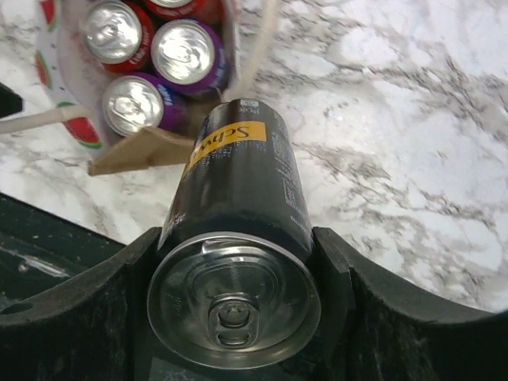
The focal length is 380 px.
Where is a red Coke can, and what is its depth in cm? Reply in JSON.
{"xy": [118, 30], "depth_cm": 32.3}
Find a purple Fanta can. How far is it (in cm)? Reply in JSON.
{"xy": [188, 54], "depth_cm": 32.5}
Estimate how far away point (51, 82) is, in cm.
31.5
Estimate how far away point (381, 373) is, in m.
0.069
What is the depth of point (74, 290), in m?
0.085
